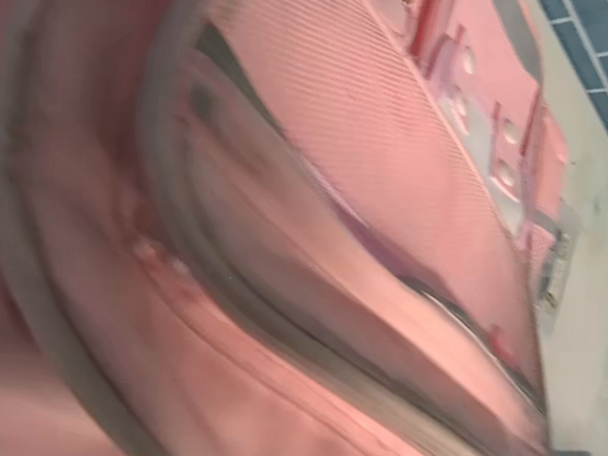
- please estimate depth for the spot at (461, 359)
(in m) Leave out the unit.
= 0.180
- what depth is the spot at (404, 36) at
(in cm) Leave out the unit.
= 24.7
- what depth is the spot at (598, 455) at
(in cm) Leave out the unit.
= 66.8
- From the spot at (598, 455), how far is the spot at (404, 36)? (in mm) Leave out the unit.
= 648
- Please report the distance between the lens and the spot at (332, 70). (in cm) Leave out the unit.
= 17.9
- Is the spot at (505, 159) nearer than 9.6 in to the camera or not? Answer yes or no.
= no
